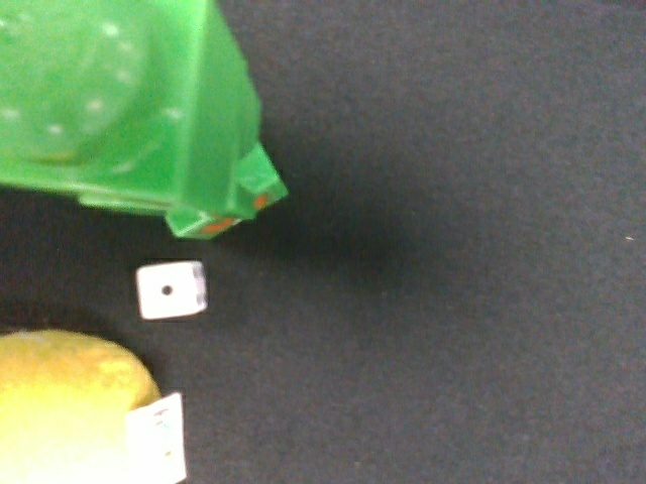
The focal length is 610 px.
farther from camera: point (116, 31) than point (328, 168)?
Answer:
no
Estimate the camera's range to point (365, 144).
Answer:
19.7 centimetres
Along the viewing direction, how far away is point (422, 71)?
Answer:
19.6 centimetres
